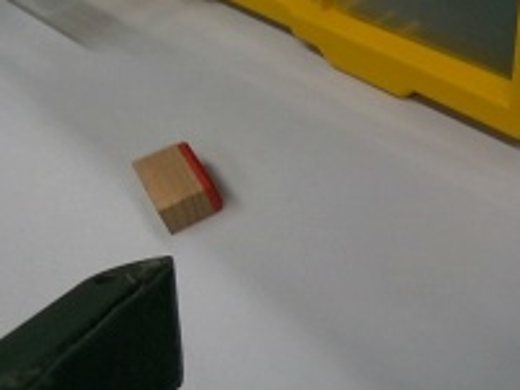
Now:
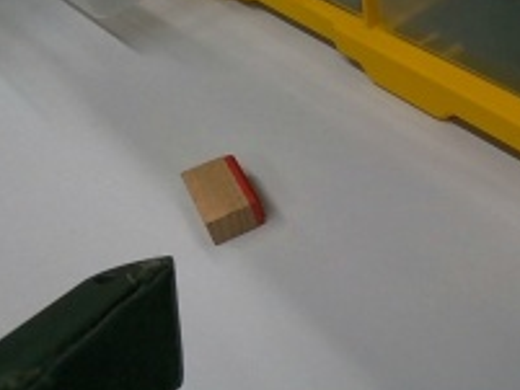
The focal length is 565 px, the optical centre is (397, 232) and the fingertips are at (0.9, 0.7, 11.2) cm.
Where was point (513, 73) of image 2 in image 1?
[471, 45]
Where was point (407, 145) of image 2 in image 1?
[368, 125]
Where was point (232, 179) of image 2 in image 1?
[186, 166]
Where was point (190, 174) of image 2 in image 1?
[141, 163]
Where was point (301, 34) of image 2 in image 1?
[258, 24]
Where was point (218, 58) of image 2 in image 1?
[172, 50]
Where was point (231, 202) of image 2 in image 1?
[184, 189]
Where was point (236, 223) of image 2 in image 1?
[191, 210]
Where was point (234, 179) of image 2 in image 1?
[187, 166]
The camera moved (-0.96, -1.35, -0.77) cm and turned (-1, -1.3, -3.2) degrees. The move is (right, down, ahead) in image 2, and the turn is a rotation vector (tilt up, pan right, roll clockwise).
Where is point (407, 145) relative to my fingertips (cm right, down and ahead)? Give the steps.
Match in image 1: (368, 125)
Lens distortion: small
Without the rotation = (368, 125) rotated by (1, 1.3, 3.2) degrees = (387, 114)
Shift in y = 114 − 145 = -31 px
Pixels from centre = 114 − 232 = -118 px
Depth = (focal length × move down − pixels from centre × move ahead) ÷ shift = (565 × (-1.35) − (-118) × (-0.77)) ÷ (-31) = (-762.75 − 90.86) ÷ (-31) = -853.61 ÷ (-31) = 27.5 cm
Right of the camera = (x − centre x) × depth ÷ focal length = (407 − 397) × 27.5 ÷ 565 = 0.5 cm
Down from the camera = (y − centre y) × depth ÷ focal length = (145 − 232) × 27.5 ÷ 565 = -4.2 cm
From the fingertips = (right, down, depth) − fingertips = (0.5, -4.2, 27.5) − (0.9, 0.7, 11.2) = (-0.4, -4.9, 16.3) cm
Is that point where the fingertips would close? no
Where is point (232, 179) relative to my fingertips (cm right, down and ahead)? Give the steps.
Match in image 1: (186, 166)
Lens distortion: small
Without the rotation = (186, 166) rotated by (1, 1.3, 3.2) degrees = (204, 145)
Shift in y = 145 − 179 = -34 px
Pixels from centre = 145 − 232 = -87 px
Depth = (focal length × move down − pixels from centre × move ahead) ÷ shift = (565 × (-1.35) − (-87) × (-0.77)) ÷ (-34) = (-762.75 − 66.99) ÷ (-34) = -829.74 ÷ (-34) = 24.4 cm
Right of the camera = (x − centre x) × depth ÷ focal length = (232 − 397) × 24.4 ÷ 565 = -7.1 cm
Down from the camera = (y − centre y) × depth ÷ focal length = (179 − 232) × 24.4 ÷ 565 = -2.3 cm
From the fingertips = (right, down, depth) − fingertips = (-7.1, -2.3, 24.4) − (0.9, 0.7, 11.2) = (-8.0, -3.0, 13.2) cm
Is that point where the fingertips would close? no
